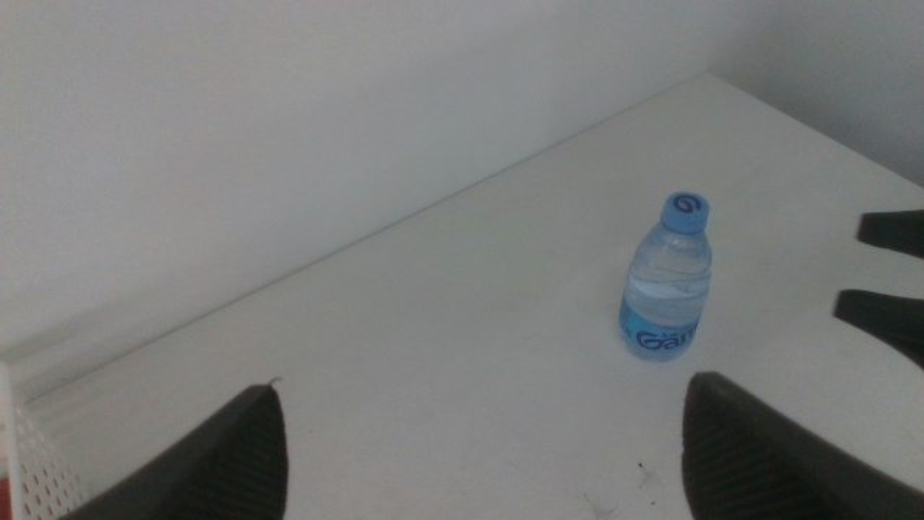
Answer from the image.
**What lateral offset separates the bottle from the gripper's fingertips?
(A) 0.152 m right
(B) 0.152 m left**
(A)

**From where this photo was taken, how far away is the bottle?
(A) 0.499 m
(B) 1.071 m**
(A)

